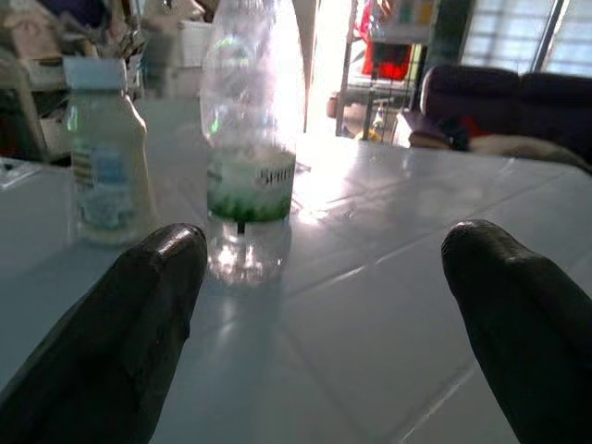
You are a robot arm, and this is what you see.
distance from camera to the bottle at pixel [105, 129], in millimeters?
Its depth is about 258 mm.
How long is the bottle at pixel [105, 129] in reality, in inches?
Around 5.2 in long.
